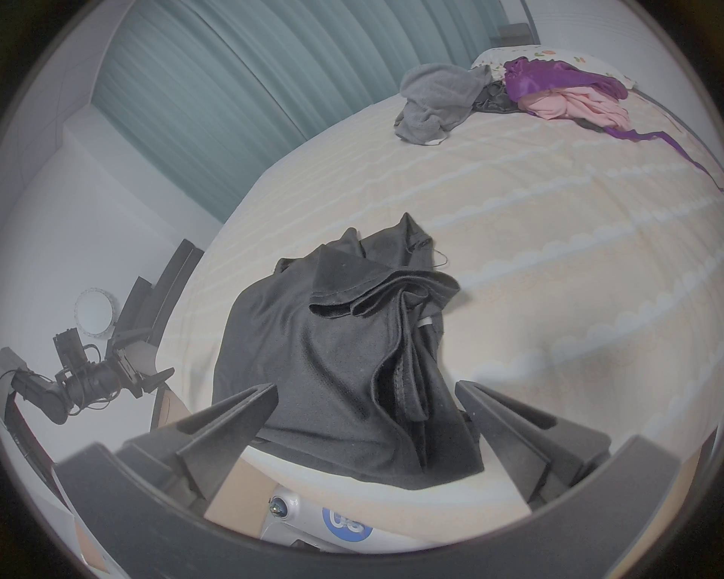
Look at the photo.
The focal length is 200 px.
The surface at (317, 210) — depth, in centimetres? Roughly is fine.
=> Somewhere near 35 centimetres.
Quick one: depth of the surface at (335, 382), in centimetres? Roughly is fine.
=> Roughly 14 centimetres.
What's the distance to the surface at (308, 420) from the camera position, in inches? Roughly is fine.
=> Close to 5 inches.
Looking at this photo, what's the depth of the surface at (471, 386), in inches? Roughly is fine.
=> The camera is 3 inches from the surface at (471, 386).
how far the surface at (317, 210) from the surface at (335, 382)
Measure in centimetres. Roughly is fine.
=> Looks like 31 centimetres.
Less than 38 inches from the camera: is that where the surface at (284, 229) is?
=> Yes.
